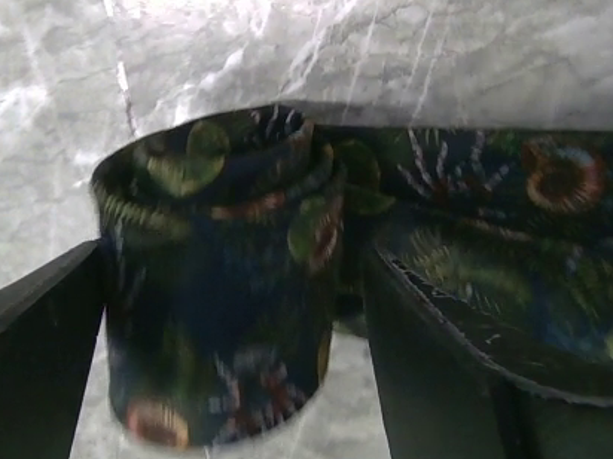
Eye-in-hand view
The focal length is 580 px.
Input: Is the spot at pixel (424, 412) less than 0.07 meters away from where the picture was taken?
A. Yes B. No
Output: B.
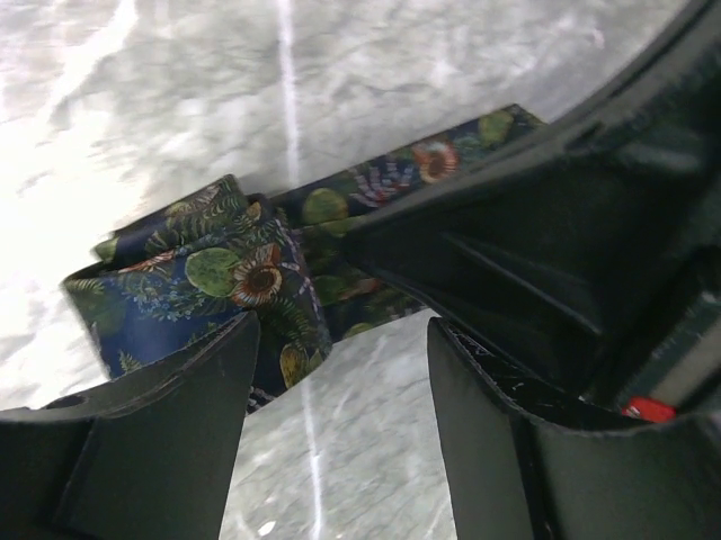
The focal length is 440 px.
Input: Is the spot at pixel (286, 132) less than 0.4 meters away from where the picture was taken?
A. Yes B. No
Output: A.
